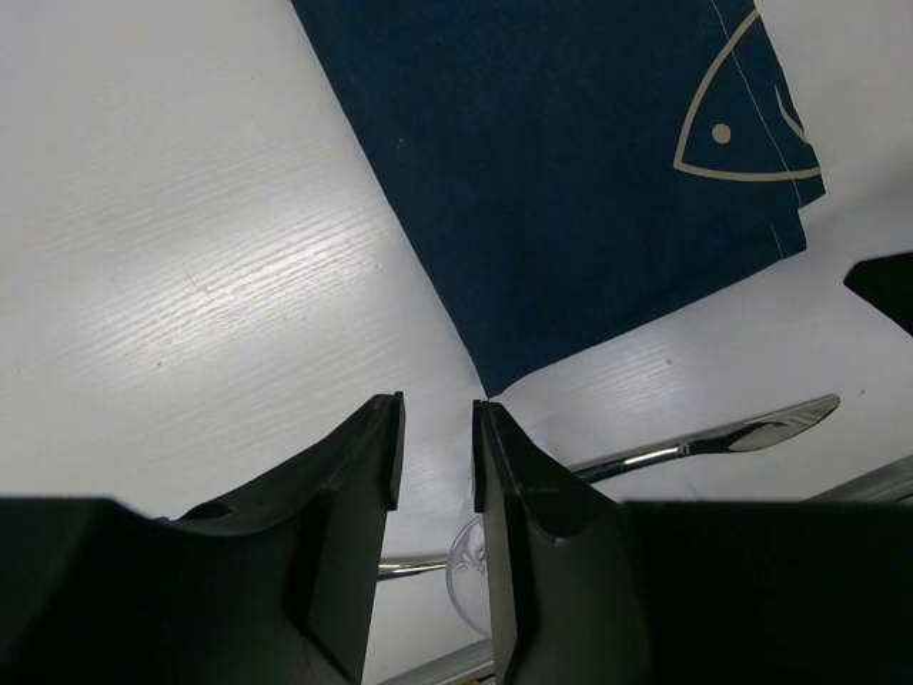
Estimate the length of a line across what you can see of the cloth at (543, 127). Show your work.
Real size ~ 23.2 cm
Edge pixels: (388, 200), (763, 25)
Size in the image = sqrt((763 - 388)**2 + (200 - 25)**2) = 414 px
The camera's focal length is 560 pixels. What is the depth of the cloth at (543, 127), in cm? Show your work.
Depth = focal length * real size / size in the image = 560 * 23.2 / 414 = 31.4 cm
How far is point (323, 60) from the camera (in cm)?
29.4
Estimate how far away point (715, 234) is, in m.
0.336
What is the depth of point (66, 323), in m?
0.315
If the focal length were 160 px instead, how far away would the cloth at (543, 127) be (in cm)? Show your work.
Depth = focal length * real size / size in the image = 160 * 23.2 / 414 = 9.0 cm
